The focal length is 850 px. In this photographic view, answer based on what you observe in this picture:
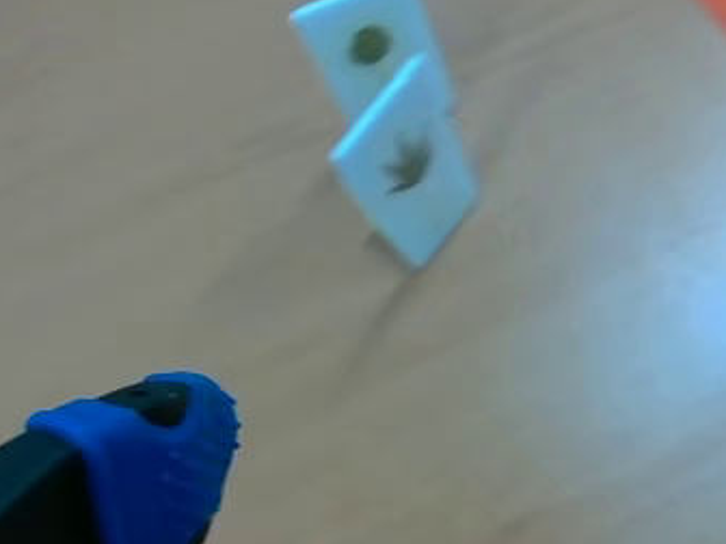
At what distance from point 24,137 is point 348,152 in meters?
0.293

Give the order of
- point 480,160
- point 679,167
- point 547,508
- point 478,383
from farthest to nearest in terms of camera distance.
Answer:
point 480,160 > point 679,167 > point 478,383 > point 547,508

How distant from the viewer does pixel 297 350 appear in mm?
420

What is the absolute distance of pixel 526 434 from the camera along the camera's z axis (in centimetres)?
36.0

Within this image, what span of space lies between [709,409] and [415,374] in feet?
0.434

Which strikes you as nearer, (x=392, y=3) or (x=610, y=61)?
(x=392, y=3)

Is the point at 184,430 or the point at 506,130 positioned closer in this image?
the point at 184,430

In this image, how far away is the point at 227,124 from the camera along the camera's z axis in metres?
0.516

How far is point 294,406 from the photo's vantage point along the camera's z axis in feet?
1.327

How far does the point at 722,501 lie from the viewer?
0.319 metres

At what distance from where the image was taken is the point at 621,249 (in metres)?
0.393

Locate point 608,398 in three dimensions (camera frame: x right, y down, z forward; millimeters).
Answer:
(106, 55, 357)

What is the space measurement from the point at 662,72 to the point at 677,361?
0.167m

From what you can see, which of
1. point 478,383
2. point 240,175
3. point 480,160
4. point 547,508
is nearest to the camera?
point 547,508

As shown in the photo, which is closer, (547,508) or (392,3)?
(547,508)

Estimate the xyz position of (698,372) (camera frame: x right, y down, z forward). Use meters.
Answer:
(0.144, 0.043, 0.350)

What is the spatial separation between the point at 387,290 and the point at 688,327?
0.144m

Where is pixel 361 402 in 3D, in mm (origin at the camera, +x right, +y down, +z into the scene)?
(0, 61, 394)

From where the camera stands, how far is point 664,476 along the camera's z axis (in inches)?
13.06

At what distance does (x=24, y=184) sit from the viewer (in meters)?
0.541

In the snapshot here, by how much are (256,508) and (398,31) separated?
0.782 ft

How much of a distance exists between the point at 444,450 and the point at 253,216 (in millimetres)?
175

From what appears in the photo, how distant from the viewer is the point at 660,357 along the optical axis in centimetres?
35.9
